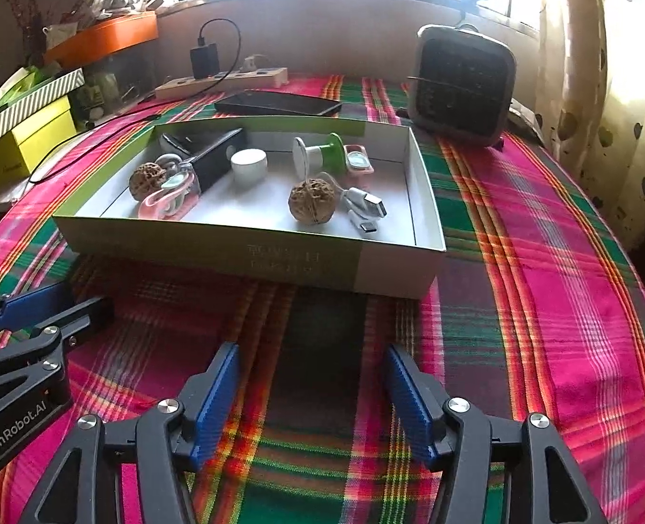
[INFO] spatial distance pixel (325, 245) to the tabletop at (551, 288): 156 mm
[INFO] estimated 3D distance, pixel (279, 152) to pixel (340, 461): 232 mm
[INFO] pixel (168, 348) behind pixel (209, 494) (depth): 42 mm
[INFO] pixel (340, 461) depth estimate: 93 mm
